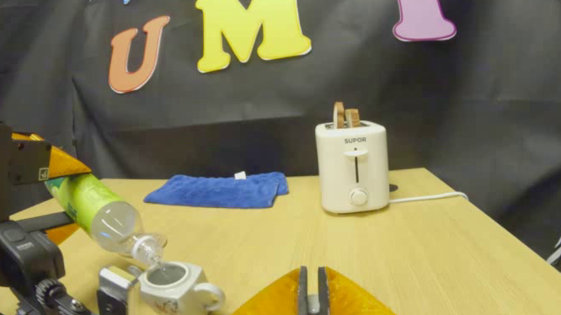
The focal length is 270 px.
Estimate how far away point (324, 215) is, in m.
0.466
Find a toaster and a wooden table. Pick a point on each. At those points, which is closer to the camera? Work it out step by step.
Toaster: at (353, 166), depth: about 43.5 cm
Wooden table: at (449, 263), depth: about 25.9 cm
Compare the depths: 25.9 < 43.5
Closer to the camera: wooden table
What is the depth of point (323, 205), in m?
0.476
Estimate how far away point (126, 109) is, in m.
0.767
